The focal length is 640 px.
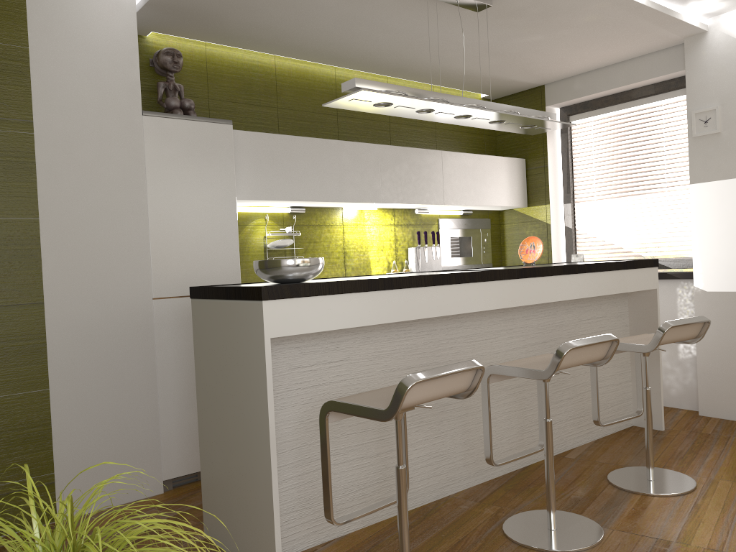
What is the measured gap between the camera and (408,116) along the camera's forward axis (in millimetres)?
3474

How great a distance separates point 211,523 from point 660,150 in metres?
4.21

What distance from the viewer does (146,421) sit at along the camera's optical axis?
3431mm

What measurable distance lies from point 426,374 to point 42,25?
2632mm

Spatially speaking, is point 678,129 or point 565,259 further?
point 565,259

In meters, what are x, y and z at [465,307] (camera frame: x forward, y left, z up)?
(3.04, -0.46, -0.15)

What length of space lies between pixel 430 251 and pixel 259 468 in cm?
306

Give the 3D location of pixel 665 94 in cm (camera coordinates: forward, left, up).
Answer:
(490, -228, 139)

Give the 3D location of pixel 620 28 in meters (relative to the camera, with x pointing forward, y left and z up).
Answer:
(4.21, -1.67, 1.64)

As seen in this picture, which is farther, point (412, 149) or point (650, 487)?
point (412, 149)

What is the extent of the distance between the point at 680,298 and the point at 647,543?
2577 millimetres

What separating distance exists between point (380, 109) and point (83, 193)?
158cm

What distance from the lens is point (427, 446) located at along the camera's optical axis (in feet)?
10.3

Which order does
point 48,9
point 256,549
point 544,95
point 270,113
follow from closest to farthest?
point 256,549 < point 48,9 < point 270,113 < point 544,95

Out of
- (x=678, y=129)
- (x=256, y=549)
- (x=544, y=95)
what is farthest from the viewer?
(x=544, y=95)

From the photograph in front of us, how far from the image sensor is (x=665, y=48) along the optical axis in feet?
15.4

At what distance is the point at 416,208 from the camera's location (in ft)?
17.4

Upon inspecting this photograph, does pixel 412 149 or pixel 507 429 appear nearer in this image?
pixel 507 429

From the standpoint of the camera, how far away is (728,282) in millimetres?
4338

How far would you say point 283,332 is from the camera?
2413 mm

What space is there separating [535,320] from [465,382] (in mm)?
1652

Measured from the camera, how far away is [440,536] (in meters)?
2.77

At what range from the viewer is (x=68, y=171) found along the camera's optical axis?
3205 mm
